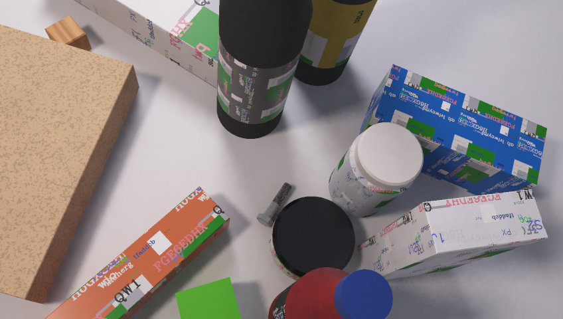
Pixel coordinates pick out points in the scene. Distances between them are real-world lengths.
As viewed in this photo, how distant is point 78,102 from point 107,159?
69mm

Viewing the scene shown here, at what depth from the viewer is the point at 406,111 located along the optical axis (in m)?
0.502

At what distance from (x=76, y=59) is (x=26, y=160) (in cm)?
11.7

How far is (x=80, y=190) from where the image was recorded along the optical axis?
1.512 feet

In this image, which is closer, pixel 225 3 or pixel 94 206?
pixel 225 3

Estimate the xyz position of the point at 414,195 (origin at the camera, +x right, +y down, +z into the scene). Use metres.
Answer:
(0.152, 0.041, 0.548)

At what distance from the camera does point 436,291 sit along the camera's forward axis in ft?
1.678

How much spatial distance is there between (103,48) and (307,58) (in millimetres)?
239

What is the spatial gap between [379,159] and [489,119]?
0.162 m

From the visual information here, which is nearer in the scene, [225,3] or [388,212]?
[225,3]

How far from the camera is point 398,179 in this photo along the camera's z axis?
16.84 inches

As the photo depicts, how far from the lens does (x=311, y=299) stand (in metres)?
0.326

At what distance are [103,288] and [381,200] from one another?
26.8 cm

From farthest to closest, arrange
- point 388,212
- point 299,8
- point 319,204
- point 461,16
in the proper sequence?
1. point 461,16
2. point 388,212
3. point 319,204
4. point 299,8

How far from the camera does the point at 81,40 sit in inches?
21.02

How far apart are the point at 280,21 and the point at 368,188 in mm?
173

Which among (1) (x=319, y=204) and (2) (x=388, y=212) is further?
(2) (x=388, y=212)

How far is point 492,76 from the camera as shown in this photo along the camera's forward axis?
62.4 centimetres

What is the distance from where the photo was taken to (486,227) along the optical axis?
35.6 centimetres

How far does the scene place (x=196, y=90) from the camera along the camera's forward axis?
55.8cm

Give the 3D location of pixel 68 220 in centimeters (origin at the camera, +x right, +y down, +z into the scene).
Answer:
(-20.2, 5.8, 45.4)

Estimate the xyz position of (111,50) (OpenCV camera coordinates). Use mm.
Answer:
(-199, -127, 561)

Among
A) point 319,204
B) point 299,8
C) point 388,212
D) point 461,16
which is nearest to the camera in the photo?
point 299,8
